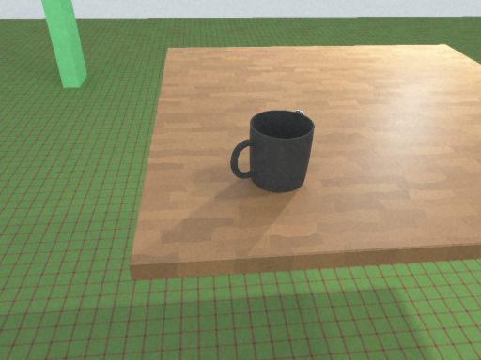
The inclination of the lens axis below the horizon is 35 degrees.
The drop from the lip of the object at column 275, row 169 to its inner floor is 3.5 in.
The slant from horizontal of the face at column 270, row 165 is 88 degrees.
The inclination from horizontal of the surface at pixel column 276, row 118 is 90 degrees.
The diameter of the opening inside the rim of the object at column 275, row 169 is 3.4 in.
